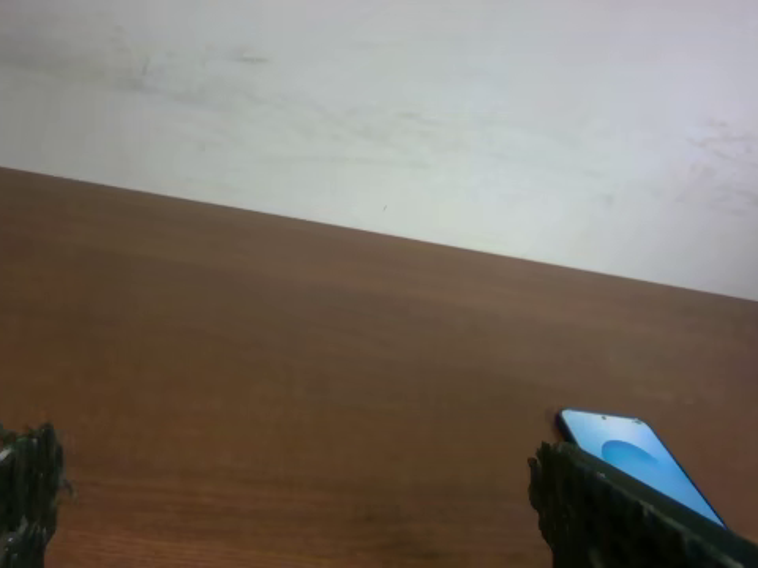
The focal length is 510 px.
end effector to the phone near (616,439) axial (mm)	219
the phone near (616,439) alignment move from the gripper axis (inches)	right by 9.1, then down by 7.8
